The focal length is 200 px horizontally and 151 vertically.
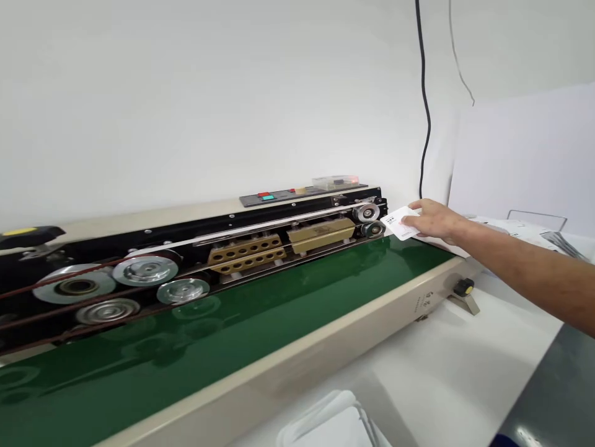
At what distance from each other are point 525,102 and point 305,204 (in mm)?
885

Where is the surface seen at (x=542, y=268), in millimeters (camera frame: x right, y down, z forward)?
(245, 62, 133)

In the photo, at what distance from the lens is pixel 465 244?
198mm

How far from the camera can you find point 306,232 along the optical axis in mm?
326

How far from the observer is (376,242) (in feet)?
1.227

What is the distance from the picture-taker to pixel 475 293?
304mm

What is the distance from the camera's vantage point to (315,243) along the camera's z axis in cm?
34.2

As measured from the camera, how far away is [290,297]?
0.349 meters

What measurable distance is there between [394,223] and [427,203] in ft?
0.261

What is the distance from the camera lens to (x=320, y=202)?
35.6 centimetres

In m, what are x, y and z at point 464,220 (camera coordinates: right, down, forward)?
(0.205, -0.005, 0.198)

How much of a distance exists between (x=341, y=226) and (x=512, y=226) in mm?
442

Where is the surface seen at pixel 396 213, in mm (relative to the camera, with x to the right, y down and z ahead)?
(182, -25, 337)

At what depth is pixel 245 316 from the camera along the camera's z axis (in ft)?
1.104

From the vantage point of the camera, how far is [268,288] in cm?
34.4
